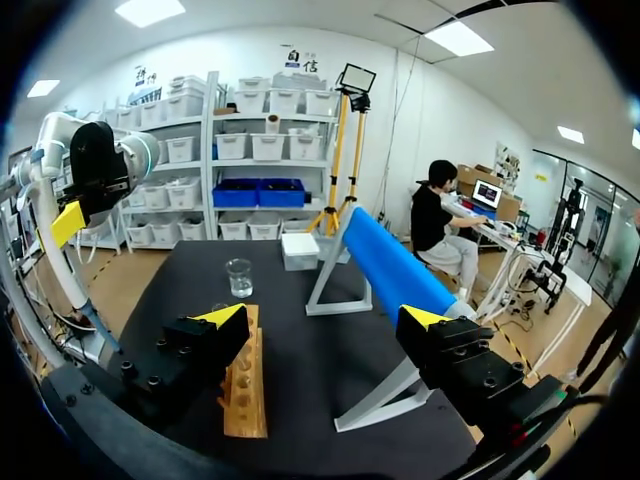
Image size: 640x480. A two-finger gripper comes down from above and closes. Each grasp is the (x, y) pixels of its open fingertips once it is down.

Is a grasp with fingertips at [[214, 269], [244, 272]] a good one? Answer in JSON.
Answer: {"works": false, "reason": "finger_hits_object"}

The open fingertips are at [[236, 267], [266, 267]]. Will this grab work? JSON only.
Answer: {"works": false, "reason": "slips"}

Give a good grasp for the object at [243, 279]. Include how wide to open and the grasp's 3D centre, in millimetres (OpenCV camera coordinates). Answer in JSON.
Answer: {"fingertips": [[223, 278], [255, 273]], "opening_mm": 85, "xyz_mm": [-212, 107, 495]}

